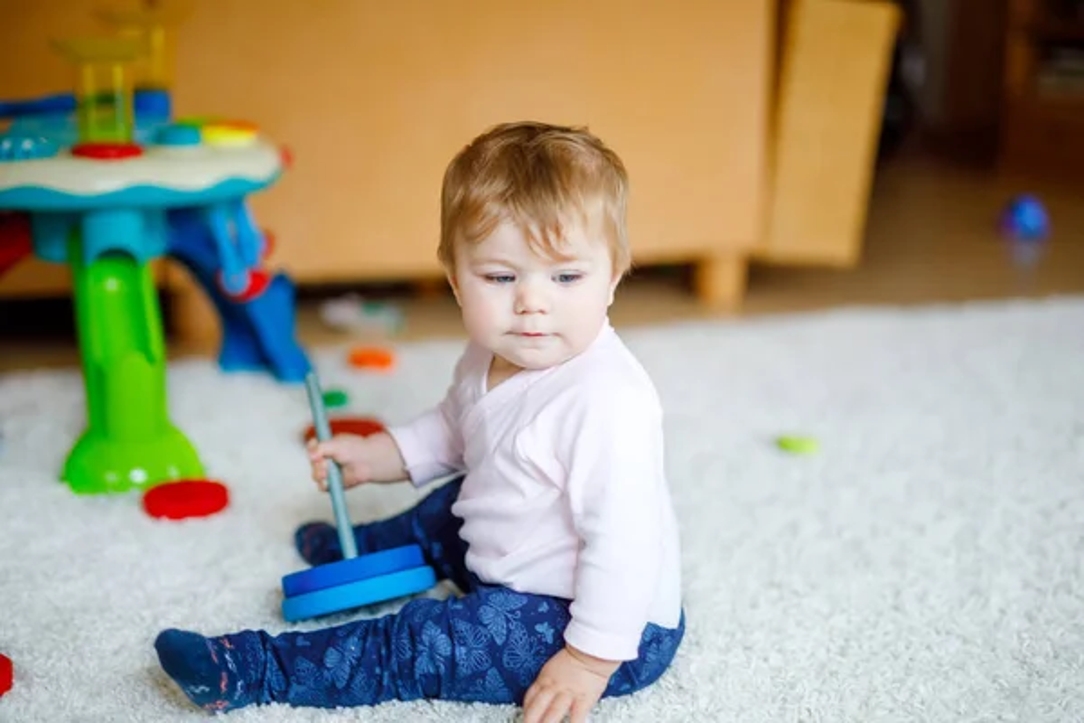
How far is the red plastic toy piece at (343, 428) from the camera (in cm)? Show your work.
Opposite edges: (303, 433), (385, 425)
Physical size ≈ 8.7 cm
Size in pixels = √((385 − 303)² + (433 − 425)²) = 82 px
Focal length ≈ 1210 px
Distance = focal length × physical size ÷ size in pixels = 1210 × 8.7 ÷ 82 = 128.4 cm
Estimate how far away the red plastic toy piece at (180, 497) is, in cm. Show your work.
Opposite edges: (142, 504), (229, 494)
Physical size ≈ 8.1 cm
Size in pixels = √((229 − 142)² + (504 − 494)²) = 88 px
Distance = focal length × physical size ÷ size in pixels = 1210 × 8.1 ÷ 88 = 111.4 cm
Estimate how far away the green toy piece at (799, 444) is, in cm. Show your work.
Opposite edges: (775, 443), (817, 445)
Physical size ≈ 4.5 cm
Size in pixels = √((817 − 775)² + (445 − 443)²) = 42 px
Distance = focal length × physical size ÷ size in pixels = 1210 × 4.5 ÷ 42 = 129.6 cm
